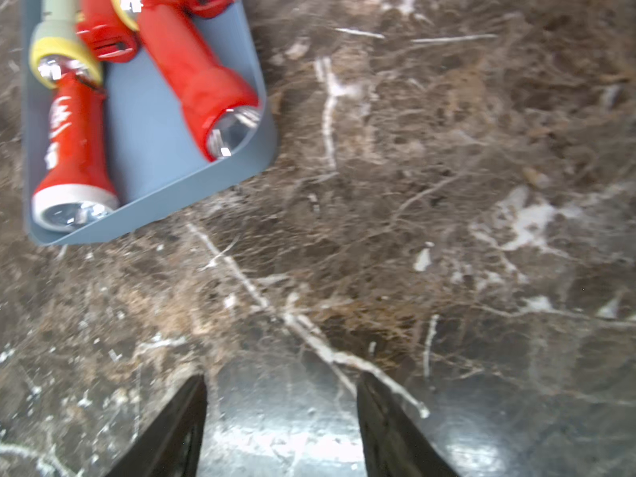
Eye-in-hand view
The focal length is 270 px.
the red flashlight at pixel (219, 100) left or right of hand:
Left
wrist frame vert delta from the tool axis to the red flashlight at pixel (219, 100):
8.5 cm up
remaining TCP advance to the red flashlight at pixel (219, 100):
9.3 cm
